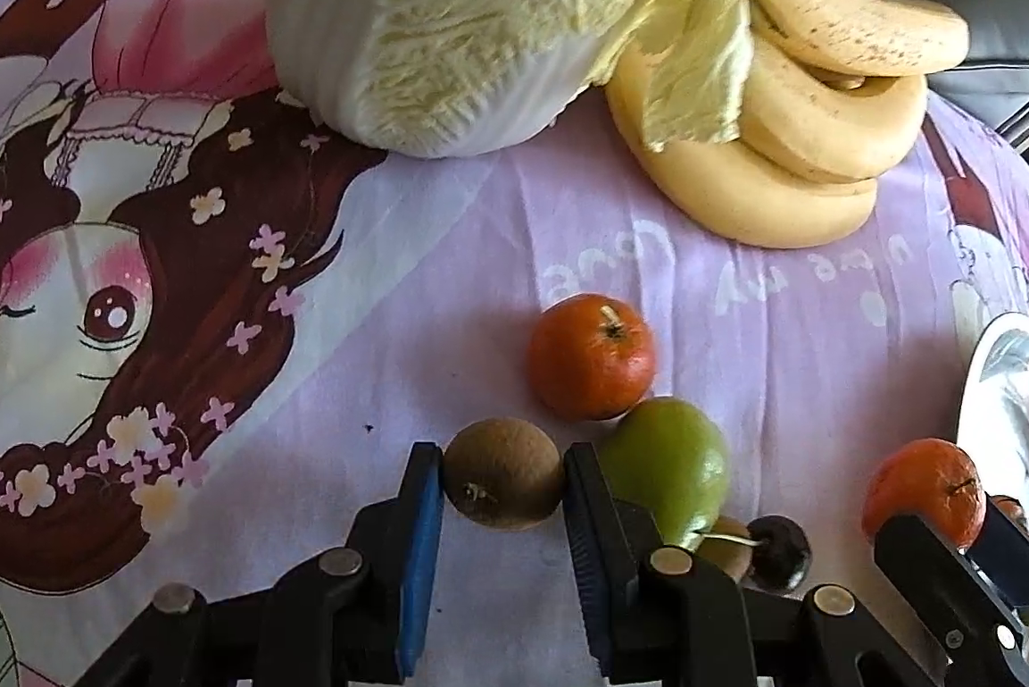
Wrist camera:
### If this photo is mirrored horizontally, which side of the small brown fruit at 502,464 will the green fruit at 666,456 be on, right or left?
left

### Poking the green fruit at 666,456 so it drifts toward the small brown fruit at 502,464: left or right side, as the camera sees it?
right

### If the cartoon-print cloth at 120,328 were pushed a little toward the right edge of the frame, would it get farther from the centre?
no

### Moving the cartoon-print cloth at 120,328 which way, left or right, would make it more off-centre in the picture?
left

